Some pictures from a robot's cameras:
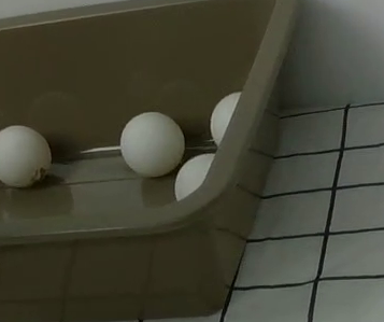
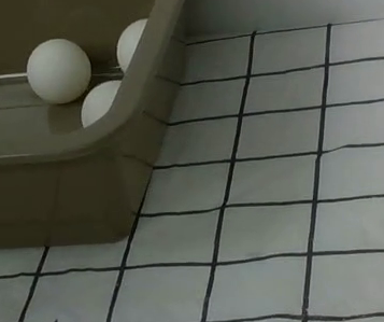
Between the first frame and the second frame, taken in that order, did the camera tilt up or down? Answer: down
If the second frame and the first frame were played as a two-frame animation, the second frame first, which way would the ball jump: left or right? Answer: right
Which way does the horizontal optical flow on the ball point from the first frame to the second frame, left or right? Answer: left
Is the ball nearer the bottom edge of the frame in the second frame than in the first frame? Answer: no
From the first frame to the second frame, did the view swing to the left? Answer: no
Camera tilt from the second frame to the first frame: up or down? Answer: up
